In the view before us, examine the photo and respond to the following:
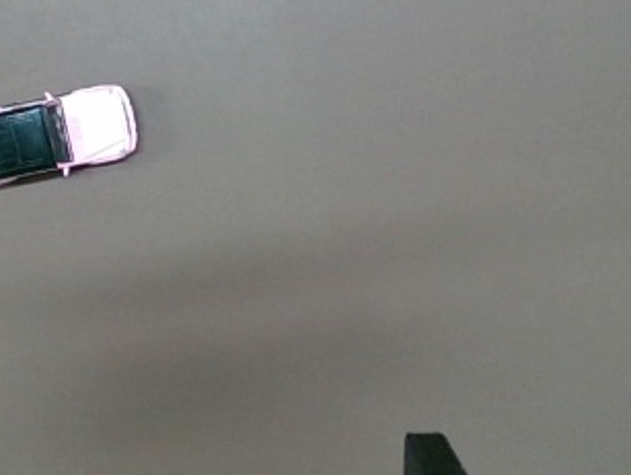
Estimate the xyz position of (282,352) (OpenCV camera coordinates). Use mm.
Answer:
(-25, 81, 585)

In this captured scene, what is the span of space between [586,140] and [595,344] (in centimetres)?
14.8

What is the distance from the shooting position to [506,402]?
612 millimetres

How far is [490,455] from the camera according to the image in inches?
24.35

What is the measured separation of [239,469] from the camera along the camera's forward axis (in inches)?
23.55

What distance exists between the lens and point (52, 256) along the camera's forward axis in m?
0.552

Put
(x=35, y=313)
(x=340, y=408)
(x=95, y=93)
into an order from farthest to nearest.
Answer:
(x=340, y=408)
(x=35, y=313)
(x=95, y=93)

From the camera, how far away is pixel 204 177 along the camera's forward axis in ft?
1.818

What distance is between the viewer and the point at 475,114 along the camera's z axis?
56.8 centimetres

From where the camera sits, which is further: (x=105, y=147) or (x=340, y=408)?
(x=340, y=408)

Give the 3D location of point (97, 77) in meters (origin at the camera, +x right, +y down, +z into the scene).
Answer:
(-0.151, -0.111, 0.531)

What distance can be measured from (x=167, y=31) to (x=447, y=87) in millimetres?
198

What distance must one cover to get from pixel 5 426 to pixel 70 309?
0.327 feet

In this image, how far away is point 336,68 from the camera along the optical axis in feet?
1.804

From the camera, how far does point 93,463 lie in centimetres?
58.4

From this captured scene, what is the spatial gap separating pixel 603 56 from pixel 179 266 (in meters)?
0.331

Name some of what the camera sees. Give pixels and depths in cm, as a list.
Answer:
- pink jeep toy (35, 140): 49.7 cm

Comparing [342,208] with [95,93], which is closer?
[95,93]
